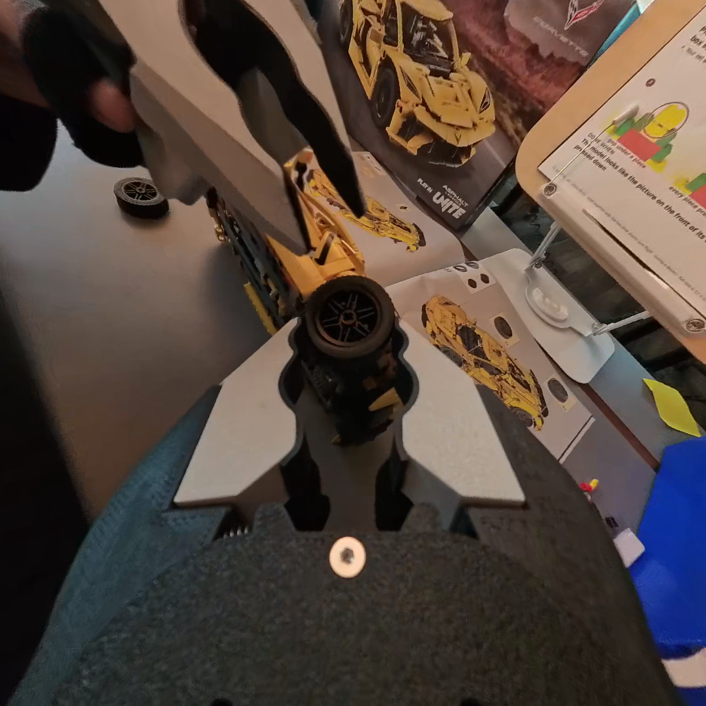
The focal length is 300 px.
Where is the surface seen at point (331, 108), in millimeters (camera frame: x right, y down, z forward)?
(-9, -97, 118)

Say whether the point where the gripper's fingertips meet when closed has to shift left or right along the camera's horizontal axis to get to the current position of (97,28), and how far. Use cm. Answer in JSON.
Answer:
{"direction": "left", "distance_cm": 6.3}

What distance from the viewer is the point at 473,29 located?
1.166 ft

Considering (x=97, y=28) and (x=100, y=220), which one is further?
(x=100, y=220)

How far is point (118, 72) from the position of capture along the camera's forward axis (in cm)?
8.1

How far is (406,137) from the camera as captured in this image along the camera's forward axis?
0.459 metres

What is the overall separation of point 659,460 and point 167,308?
1.920 ft

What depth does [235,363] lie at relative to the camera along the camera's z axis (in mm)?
250

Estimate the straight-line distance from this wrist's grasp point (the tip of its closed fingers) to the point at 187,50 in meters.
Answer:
0.109

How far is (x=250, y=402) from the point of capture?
0.087 metres

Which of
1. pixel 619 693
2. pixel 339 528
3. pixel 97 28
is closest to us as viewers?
pixel 619 693

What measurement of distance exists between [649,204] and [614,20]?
183mm

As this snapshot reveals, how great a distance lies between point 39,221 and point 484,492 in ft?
1.235

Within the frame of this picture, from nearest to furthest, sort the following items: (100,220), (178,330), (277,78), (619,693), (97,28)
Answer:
(619,693) < (97,28) < (277,78) < (178,330) < (100,220)

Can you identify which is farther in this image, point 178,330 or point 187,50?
point 178,330

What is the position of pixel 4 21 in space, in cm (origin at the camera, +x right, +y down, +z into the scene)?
(-11.7, -11.1, 9.9)

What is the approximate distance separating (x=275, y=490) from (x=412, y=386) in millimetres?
51

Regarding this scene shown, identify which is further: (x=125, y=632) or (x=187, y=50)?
(x=187, y=50)

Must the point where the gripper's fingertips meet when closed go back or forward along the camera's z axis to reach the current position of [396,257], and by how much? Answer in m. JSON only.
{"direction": "forward", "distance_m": 0.214}

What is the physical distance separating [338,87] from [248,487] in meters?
0.634

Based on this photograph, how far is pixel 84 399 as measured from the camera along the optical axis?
20.0 centimetres

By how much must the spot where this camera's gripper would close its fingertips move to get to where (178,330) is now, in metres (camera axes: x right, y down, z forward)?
(-0.144, -0.003, 0.094)

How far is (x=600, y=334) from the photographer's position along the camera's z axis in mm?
427

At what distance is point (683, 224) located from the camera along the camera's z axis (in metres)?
0.280

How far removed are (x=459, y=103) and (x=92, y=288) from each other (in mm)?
479

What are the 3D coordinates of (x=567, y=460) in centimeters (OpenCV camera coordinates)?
(23.2, 11.7, 32.1)

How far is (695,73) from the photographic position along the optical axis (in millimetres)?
268
